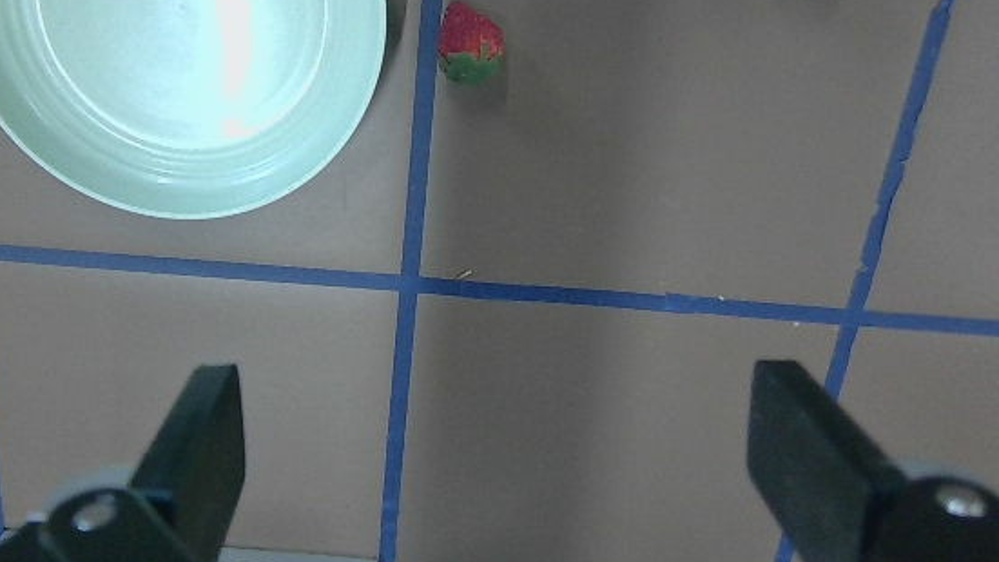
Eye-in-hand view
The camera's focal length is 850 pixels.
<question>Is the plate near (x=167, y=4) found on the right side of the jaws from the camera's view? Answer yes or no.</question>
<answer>No.</answer>
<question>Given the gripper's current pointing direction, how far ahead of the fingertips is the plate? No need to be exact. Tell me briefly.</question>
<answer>25 cm or so.</answer>
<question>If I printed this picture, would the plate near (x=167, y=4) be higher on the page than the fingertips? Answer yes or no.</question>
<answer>Yes.</answer>
